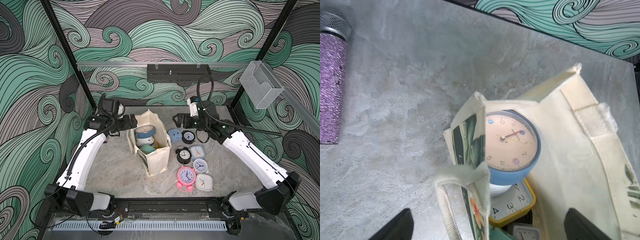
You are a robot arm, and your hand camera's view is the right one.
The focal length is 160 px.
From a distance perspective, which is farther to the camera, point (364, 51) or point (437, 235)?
point (364, 51)

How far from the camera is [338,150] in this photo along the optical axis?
1.016 ft

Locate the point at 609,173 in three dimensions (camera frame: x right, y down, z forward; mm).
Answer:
(162, 62, 185)

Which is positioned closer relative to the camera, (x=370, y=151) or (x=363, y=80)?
(x=370, y=151)

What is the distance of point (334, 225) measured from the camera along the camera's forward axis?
0.942 feet

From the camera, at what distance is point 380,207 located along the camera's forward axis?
1.012ft

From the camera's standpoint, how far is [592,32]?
538mm

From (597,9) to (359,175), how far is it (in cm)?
72.7

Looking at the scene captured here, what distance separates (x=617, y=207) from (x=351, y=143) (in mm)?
441

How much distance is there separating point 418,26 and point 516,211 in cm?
44.4

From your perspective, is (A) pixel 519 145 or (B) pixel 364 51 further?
(B) pixel 364 51

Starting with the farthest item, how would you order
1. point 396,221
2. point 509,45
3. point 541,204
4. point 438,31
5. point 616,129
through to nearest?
point 509,45
point 438,31
point 541,204
point 616,129
point 396,221

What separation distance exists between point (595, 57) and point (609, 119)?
21.66 inches

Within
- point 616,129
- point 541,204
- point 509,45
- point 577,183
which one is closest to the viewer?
point 616,129

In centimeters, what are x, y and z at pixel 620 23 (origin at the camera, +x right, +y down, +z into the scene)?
(46.2, -29.5, 49.7)

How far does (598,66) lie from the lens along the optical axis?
22.52 inches

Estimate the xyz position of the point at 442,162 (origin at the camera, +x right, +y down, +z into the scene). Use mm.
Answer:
(-81, 89, 355)

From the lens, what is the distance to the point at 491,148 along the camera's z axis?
0.776ft

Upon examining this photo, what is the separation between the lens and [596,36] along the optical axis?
548 millimetres

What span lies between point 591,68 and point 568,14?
0.20 metres

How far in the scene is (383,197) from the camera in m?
0.31

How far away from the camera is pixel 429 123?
363mm

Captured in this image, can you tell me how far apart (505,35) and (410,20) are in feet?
0.83
